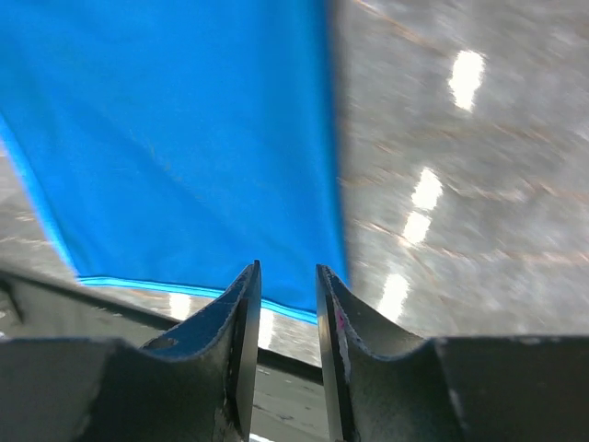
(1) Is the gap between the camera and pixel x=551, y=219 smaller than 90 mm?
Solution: no
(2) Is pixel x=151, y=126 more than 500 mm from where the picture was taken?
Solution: no
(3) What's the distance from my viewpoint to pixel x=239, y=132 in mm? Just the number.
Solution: 202
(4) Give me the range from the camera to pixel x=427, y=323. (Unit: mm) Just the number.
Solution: 235
